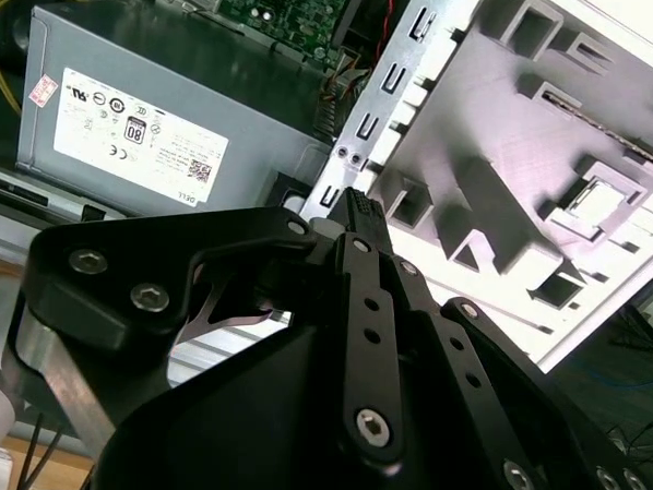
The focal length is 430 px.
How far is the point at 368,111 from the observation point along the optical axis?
0.181 m

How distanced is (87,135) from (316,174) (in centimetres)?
11.1

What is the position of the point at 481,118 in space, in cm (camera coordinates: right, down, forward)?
(12.4, -10.2, 34.6)

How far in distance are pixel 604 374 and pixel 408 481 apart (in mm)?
2013

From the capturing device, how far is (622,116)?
1.115 ft

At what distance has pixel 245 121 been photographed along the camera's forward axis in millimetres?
200

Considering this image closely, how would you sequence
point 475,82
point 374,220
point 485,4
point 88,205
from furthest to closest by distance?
point 475,82 > point 485,4 > point 88,205 > point 374,220

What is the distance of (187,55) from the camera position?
217 mm

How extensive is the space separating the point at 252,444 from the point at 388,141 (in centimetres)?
33.2

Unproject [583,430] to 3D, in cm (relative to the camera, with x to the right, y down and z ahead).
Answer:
(5.2, 3.8, 8.7)

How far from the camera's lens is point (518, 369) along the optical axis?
10.1 cm

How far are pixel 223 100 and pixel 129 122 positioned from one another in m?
0.047

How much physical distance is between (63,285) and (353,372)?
0.050 metres

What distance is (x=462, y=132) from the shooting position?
1.159 ft

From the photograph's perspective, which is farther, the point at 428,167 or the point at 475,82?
the point at 428,167

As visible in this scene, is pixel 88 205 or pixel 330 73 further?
pixel 330 73

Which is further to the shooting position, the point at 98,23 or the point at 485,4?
the point at 485,4

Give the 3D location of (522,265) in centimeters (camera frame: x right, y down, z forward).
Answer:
(11.5, 1.2, 25.2)

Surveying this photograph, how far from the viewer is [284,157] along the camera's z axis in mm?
208

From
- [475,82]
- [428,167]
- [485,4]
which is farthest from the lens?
[428,167]

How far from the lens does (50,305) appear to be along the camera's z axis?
7.1cm

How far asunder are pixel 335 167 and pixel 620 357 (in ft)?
6.187

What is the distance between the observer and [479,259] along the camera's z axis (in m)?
0.418
